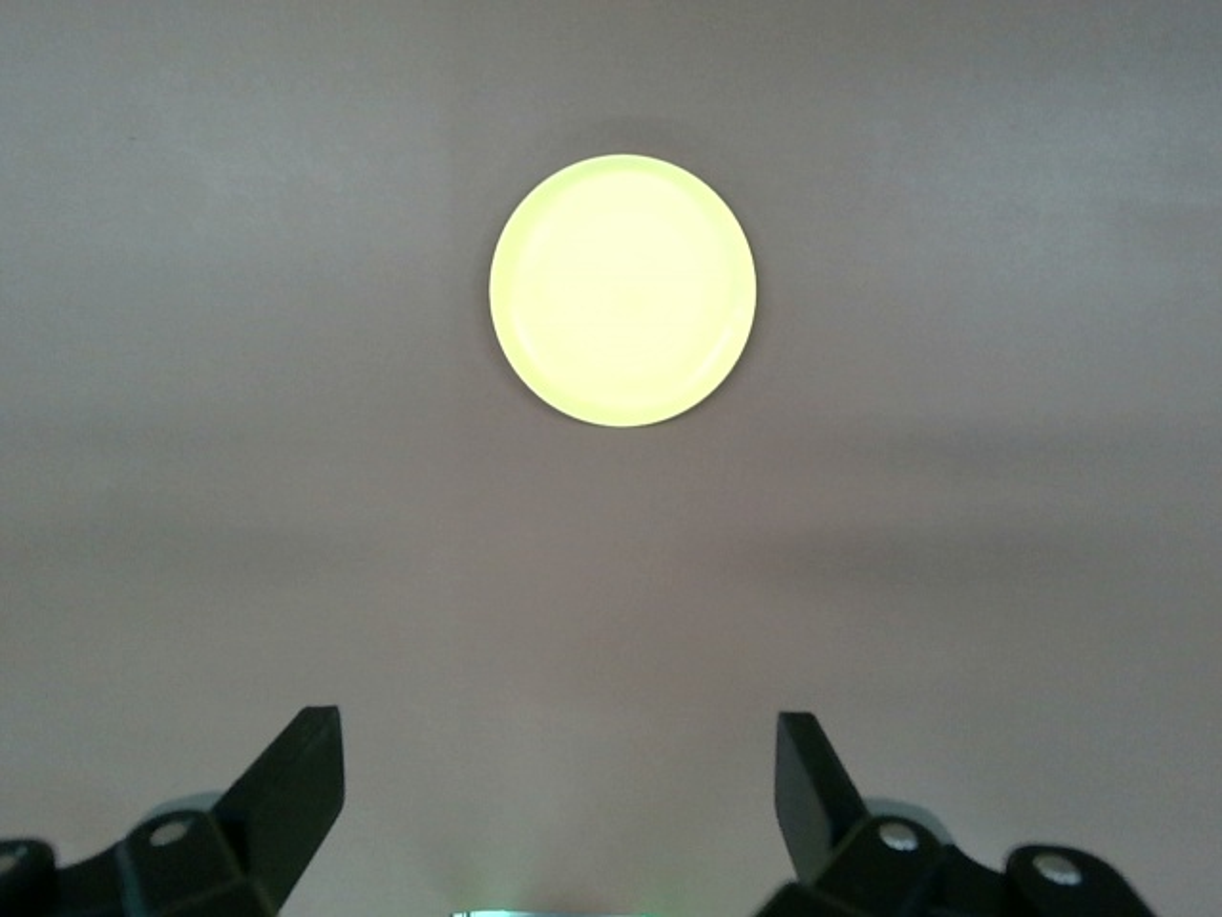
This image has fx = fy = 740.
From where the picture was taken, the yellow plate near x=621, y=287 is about 52.2 centimetres away.
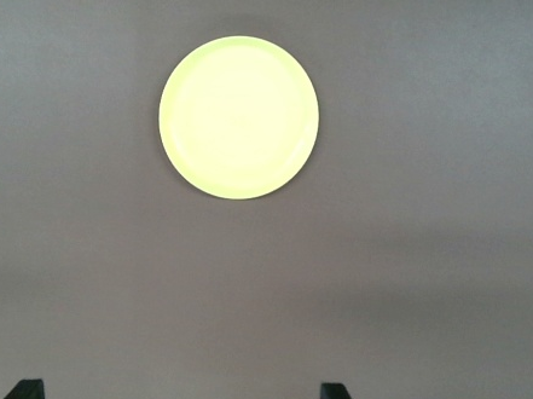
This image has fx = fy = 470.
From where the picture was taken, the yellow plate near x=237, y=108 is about 54.9 centimetres away.
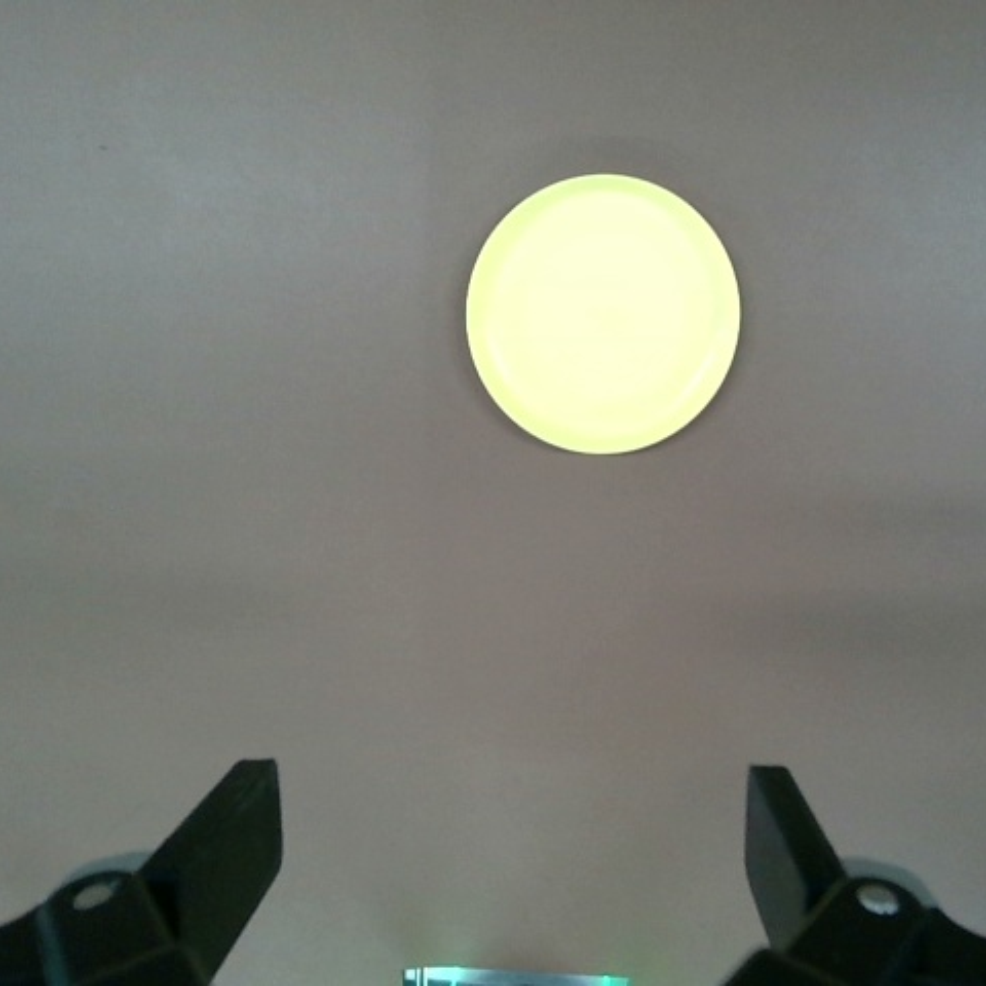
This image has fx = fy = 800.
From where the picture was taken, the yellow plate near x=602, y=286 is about 54.3 centimetres away.
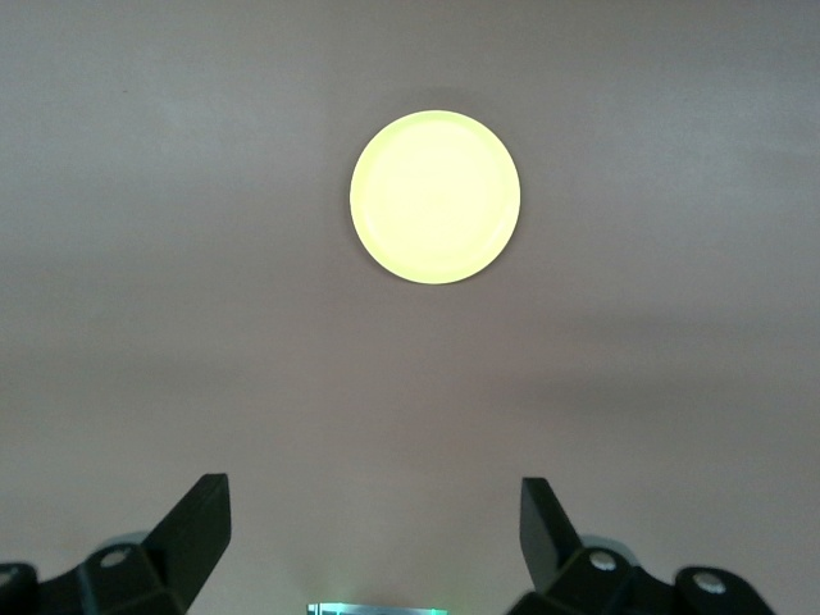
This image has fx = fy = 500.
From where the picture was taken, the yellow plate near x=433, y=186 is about 54.7 centimetres away.
